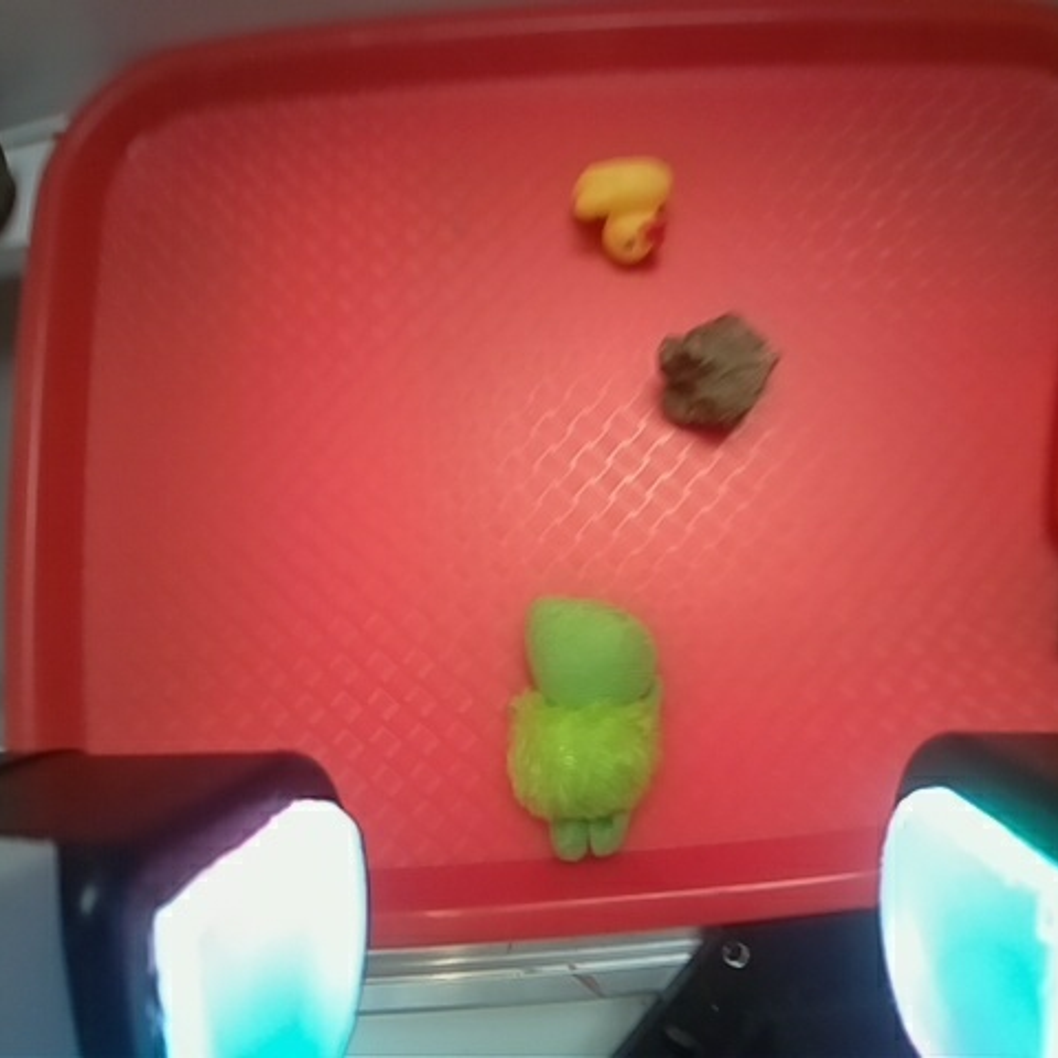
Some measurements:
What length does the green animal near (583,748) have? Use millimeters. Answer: about 76 mm
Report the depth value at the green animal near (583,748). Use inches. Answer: about 7.5 in
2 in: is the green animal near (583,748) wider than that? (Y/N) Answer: N
